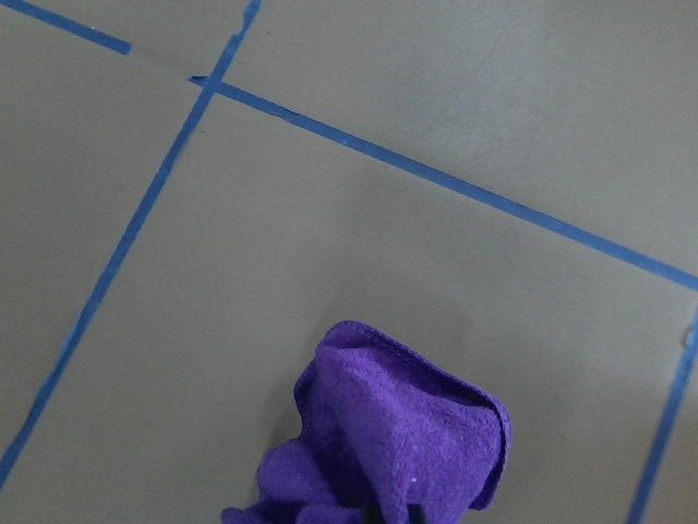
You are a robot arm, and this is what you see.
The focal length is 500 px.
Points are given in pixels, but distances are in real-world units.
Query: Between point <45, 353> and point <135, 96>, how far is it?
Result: about 20.1 cm
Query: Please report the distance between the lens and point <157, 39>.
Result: about 39.8 cm
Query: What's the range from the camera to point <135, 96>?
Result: about 39.0 cm
